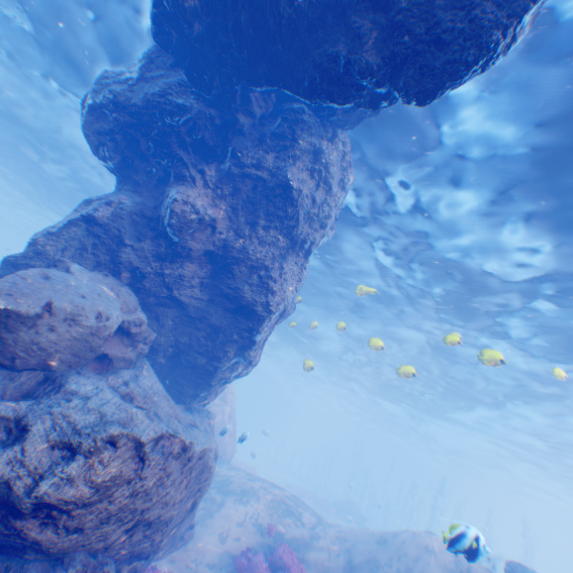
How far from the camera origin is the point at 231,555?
990 centimetres

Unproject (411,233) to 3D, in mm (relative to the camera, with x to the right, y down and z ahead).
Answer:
(4931, -2123, 12480)

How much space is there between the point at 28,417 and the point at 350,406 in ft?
171

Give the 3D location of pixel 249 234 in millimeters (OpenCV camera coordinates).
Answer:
(-1015, -1461, 8758)

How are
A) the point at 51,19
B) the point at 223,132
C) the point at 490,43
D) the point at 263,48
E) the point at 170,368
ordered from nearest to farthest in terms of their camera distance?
the point at 490,43 < the point at 263,48 < the point at 223,132 < the point at 170,368 < the point at 51,19

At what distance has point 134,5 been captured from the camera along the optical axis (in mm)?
9342

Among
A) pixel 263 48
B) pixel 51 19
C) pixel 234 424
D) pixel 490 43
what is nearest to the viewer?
pixel 490 43

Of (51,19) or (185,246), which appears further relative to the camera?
(51,19)

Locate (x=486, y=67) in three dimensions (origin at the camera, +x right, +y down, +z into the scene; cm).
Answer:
(286, -313, 447)

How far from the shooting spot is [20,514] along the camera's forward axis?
4081 millimetres

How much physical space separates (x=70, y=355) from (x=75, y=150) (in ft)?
58.2

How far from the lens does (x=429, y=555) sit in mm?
10504

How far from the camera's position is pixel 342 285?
60.7 feet

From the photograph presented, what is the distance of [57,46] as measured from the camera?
12.1 meters

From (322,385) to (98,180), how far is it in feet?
127

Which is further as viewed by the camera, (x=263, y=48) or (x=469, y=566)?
(x=469, y=566)

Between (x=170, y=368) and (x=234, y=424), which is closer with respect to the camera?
(x=170, y=368)

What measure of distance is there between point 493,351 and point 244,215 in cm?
842

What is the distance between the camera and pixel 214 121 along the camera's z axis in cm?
778

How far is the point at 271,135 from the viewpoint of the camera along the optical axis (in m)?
8.27

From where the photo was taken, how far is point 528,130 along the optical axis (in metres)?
7.73

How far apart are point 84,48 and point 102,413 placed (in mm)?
13462

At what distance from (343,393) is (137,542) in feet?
139
